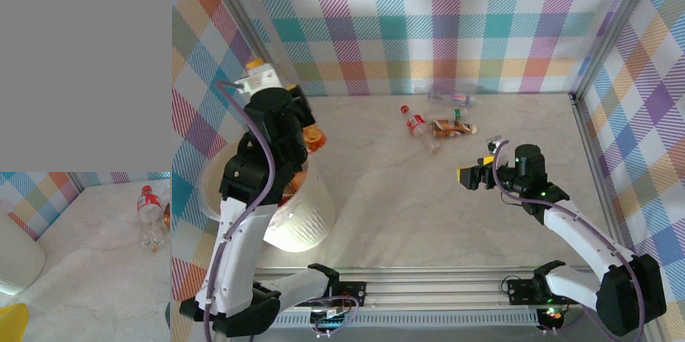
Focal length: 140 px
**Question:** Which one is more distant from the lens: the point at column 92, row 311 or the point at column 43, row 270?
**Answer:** the point at column 43, row 270

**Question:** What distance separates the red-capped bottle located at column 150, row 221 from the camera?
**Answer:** 13 inches

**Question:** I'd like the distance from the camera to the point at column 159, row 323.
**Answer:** 9 inches

